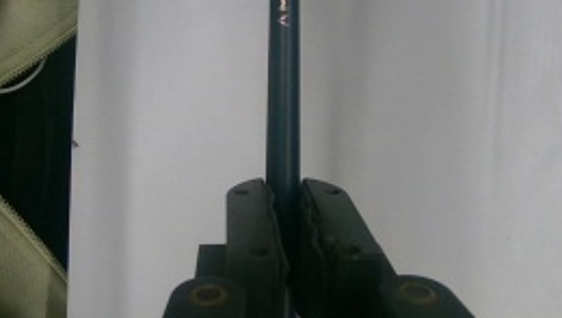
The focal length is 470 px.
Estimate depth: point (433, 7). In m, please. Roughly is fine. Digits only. 0.24
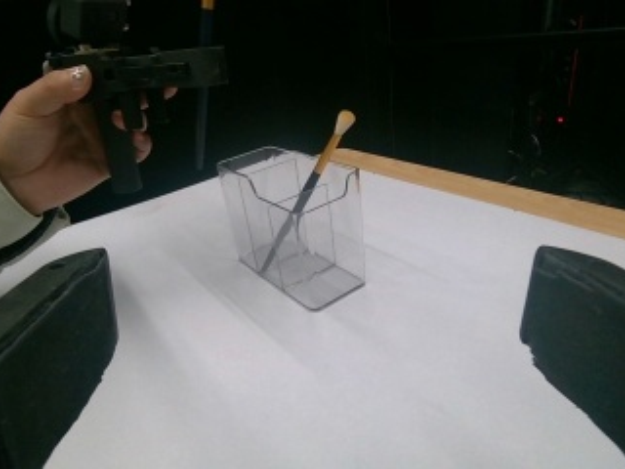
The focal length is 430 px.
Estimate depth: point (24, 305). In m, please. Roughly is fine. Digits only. 0.06
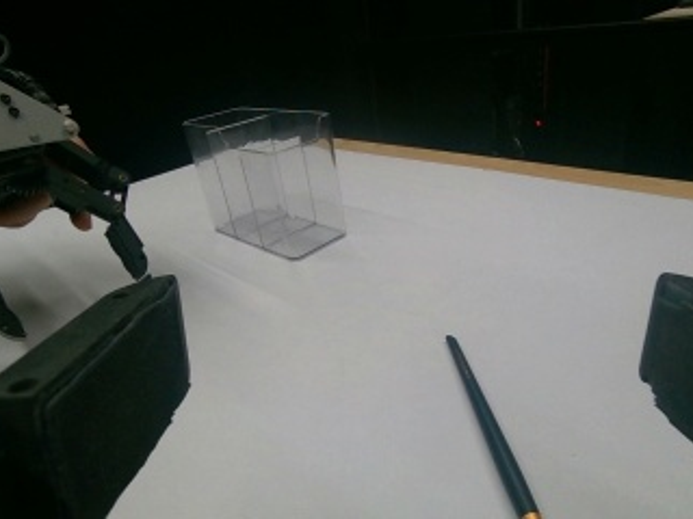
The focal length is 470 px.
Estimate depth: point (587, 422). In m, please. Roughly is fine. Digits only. 0.20
